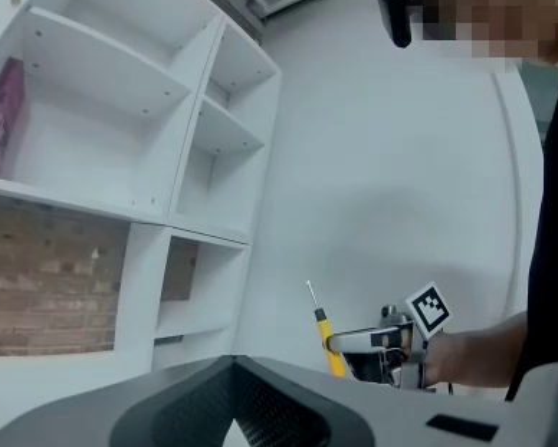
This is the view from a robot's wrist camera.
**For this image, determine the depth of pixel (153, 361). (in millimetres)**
Roughly 591 millimetres

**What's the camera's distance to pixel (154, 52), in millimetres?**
Roughly 568 millimetres

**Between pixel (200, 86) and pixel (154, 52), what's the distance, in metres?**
Roughly 0.348 metres

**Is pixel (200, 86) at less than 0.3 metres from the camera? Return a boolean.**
False

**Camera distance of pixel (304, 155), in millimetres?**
Roughly 874 millimetres

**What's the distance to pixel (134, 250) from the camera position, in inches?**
Roughly 19.6 inches

